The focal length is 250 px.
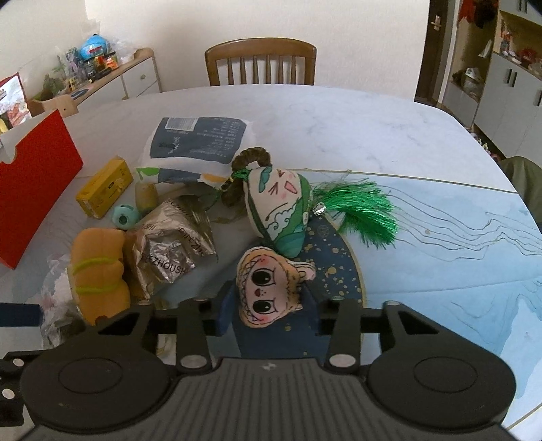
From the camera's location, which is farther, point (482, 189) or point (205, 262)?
point (482, 189)

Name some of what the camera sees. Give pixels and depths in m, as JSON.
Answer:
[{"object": "small cartoon-face plush", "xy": [268, 288], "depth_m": 0.131}, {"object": "green-tasselled sachet", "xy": [278, 207], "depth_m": 0.179}, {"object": "blue illustrated mat", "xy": [457, 237], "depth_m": 0.199}, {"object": "silver snack wrapper", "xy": [169, 244], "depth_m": 0.170}, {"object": "wooden chair", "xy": [261, 47], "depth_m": 0.794}]

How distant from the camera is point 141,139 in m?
0.339

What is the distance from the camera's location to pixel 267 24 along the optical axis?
80.4 cm

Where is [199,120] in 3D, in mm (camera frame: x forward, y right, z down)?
(223, -66, -102)

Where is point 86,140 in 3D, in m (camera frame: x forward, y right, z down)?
(0.372, -0.348, -0.164)

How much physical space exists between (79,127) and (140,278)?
51.1 cm

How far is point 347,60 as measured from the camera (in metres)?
0.898

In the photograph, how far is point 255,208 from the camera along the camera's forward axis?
180mm

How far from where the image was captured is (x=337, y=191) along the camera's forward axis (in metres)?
0.235

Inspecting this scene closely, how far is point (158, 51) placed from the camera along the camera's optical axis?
2.882 feet

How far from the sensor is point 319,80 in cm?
98.9

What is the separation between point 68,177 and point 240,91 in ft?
1.099

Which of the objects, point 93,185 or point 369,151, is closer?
point 93,185

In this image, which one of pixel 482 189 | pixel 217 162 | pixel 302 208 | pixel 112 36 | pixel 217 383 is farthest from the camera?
pixel 112 36

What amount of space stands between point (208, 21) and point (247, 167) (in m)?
1.039

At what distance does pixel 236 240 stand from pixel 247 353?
9.4 centimetres

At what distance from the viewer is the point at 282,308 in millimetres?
132
